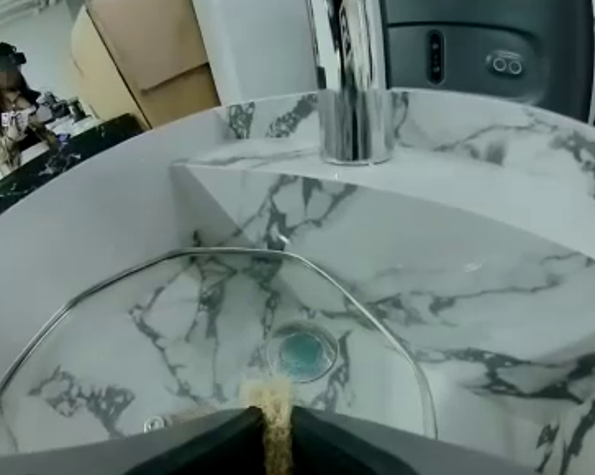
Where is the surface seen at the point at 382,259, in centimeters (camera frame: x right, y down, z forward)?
(5.0, 1.2, 14.3)

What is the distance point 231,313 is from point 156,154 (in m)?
0.187

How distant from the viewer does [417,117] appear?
16.1 cm

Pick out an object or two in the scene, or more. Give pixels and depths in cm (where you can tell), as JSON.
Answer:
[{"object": "blue-green drain", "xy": [300, 348], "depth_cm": 19.1}, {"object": "lid", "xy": [159, 341], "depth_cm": 20.7}, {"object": "chrome faucet", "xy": [341, 28]}]

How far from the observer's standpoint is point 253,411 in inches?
3.36

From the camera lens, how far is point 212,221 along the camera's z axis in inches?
10.32

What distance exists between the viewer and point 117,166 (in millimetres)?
211

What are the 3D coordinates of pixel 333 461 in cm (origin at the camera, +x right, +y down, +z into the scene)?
(1.3, 7.1, 6.0)

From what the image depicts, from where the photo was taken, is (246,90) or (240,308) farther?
(246,90)

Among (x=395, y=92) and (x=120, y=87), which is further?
(x=120, y=87)

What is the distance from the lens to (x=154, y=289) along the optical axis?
274mm

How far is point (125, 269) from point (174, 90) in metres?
0.526

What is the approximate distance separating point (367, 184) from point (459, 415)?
0.162 meters

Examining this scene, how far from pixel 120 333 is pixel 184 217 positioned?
0.511 ft

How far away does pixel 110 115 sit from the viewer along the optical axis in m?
0.632

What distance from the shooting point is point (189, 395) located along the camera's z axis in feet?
0.525

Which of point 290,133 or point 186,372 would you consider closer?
point 186,372

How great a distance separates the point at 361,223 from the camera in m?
0.141
